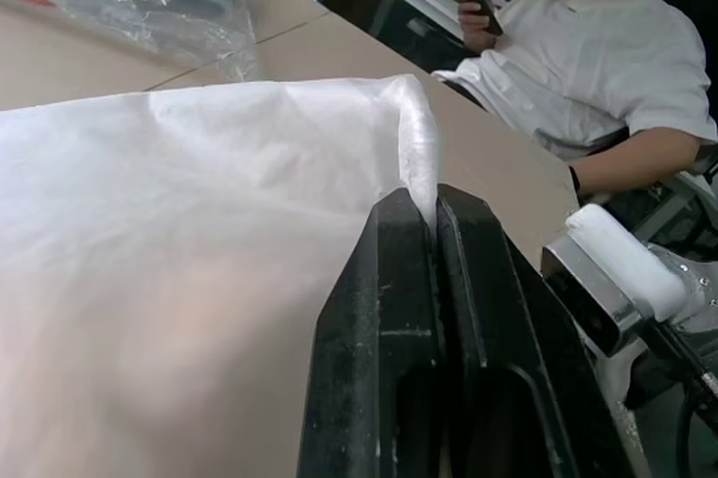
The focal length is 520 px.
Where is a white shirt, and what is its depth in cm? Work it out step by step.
Position in the image: (582, 69)
Edges: (455, 81), (704, 51)
Span in the image = sqrt((704 - 455)^2 + (81 - 51)^2) = 251 px
Real span ≈ 48.7 cm
Depth = focal length * real span / span in the image = 520 * 48.7 / 251 = 100.9 cm
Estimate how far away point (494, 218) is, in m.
0.078
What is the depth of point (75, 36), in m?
0.340
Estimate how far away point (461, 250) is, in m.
0.070
